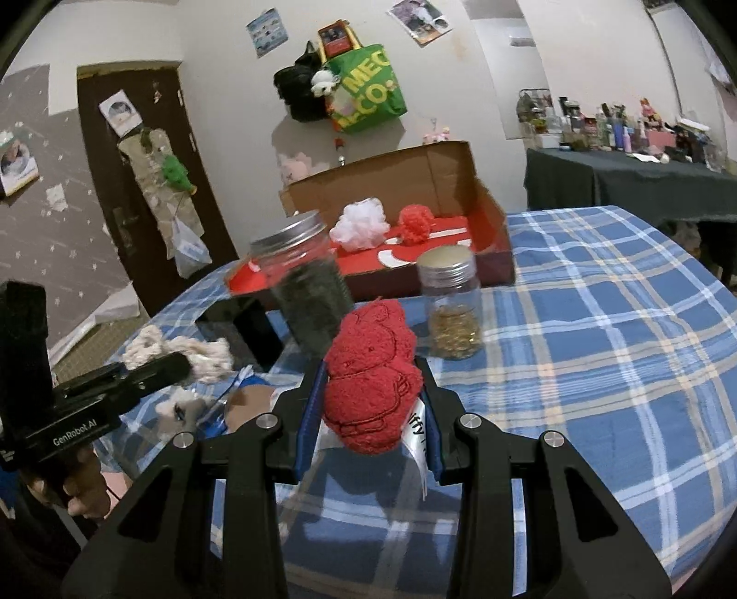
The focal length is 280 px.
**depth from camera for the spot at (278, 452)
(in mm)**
66 millimetres

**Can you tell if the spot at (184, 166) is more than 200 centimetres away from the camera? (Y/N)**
N

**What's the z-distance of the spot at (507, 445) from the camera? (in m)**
0.063 metres

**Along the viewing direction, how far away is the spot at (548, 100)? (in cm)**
90.6 centimetres

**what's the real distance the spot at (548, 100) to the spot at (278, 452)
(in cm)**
156.2 centimetres

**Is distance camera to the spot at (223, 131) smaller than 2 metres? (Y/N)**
Y

